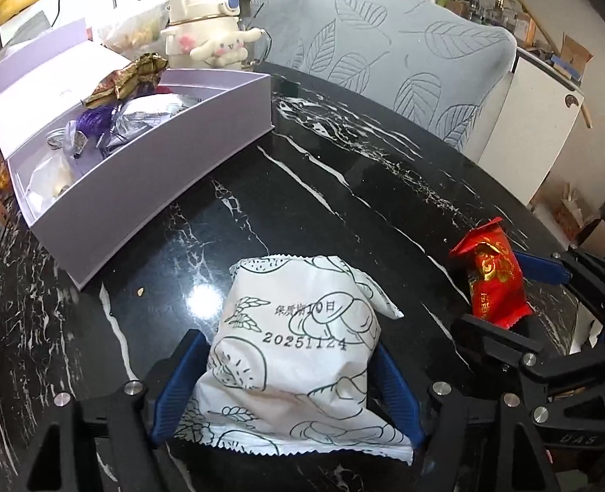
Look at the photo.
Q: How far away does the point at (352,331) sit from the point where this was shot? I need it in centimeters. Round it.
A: From where the picture was taken, the point at (352,331) is about 9 cm away.
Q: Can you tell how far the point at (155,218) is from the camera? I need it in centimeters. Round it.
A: From the lens, the point at (155,218) is about 16 cm away.
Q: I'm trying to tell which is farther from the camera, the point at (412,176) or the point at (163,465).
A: Comparing the point at (412,176) with the point at (163,465), the object at greater depth is the point at (412,176).
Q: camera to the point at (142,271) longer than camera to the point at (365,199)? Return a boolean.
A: false
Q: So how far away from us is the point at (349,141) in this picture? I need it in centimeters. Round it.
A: The camera's distance to the point at (349,141) comes out to 24 cm.
